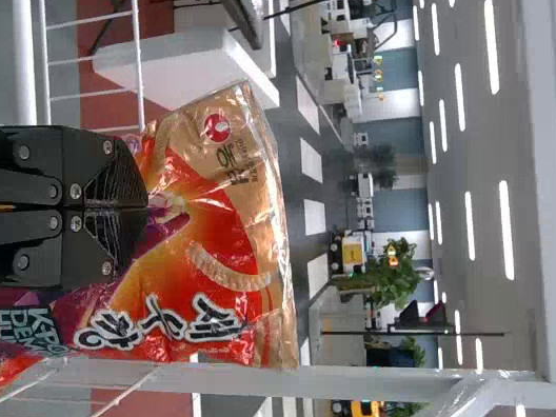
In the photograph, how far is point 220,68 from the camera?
5.895ft

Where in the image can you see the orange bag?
[223,235]

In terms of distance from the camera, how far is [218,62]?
173.2 centimetres

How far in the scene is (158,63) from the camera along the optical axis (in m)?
1.714

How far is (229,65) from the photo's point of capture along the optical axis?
1777 mm

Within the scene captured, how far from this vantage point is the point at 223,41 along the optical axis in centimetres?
162.2

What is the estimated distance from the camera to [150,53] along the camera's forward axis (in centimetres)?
169.1

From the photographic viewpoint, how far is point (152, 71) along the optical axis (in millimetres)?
1784
